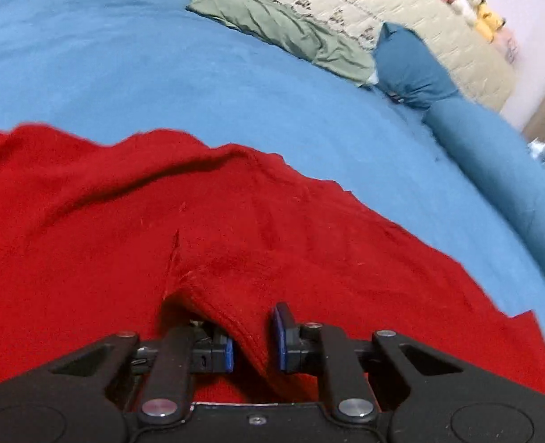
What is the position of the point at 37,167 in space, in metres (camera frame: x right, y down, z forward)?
(-0.126, -0.031, 0.145)

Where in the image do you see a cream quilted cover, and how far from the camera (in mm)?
[328, 2], 1180 mm

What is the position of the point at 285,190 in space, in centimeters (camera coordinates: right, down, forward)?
(1.0, -2.3, 25.0)

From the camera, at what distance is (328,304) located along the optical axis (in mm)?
159

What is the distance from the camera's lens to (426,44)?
4.091ft

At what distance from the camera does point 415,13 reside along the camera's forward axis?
1.179 metres

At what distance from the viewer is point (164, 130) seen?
21.9 cm

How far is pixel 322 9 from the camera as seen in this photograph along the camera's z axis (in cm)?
119.3

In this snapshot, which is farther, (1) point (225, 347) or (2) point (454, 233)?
(2) point (454, 233)

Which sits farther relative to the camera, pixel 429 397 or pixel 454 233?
pixel 454 233

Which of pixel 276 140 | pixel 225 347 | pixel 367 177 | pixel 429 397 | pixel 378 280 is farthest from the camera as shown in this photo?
pixel 367 177

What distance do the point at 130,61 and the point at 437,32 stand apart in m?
1.454

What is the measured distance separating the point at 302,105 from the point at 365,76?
23.91 inches

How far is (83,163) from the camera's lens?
0.163 meters

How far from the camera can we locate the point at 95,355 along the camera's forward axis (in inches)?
3.11

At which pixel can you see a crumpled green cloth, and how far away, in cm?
[283,27], 90.8 cm

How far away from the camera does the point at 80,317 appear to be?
109mm

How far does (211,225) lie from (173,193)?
0.101 feet

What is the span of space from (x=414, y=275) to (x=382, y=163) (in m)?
0.264
